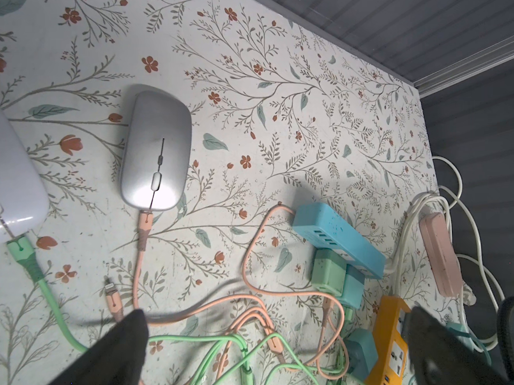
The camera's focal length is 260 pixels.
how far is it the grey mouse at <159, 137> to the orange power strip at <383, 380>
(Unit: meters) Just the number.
0.407

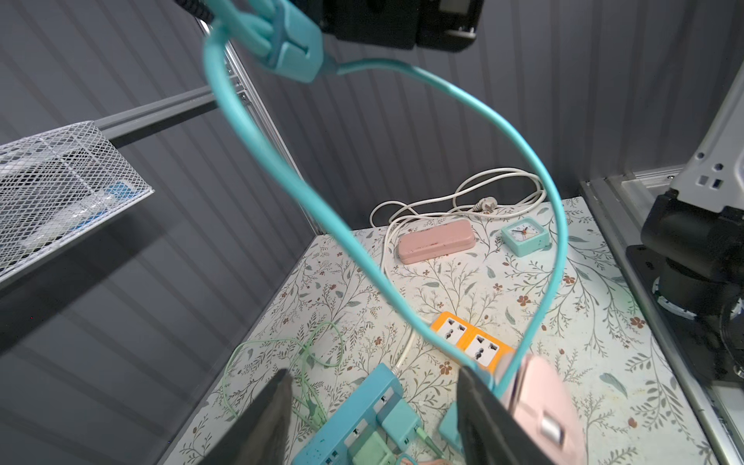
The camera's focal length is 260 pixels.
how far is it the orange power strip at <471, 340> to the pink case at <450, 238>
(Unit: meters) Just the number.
0.228

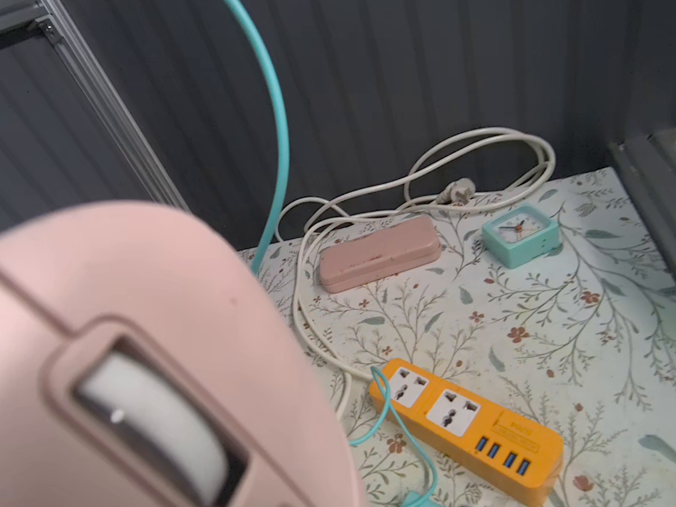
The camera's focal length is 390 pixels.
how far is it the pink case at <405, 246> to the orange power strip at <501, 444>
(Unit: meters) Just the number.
0.279

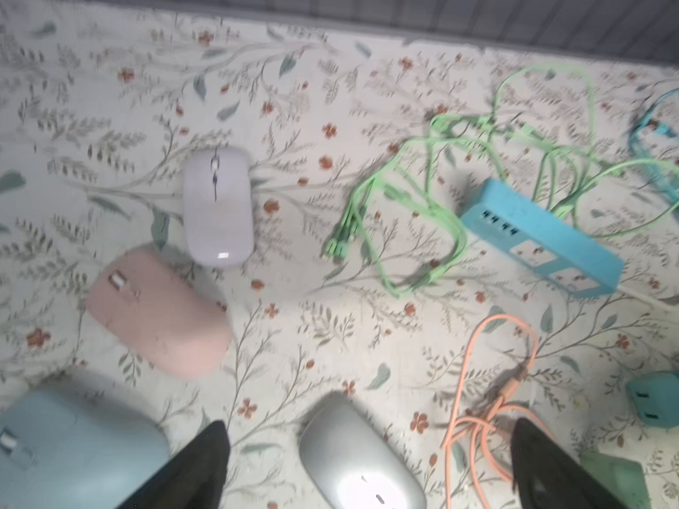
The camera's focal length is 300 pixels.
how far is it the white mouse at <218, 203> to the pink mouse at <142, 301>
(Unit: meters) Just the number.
0.093

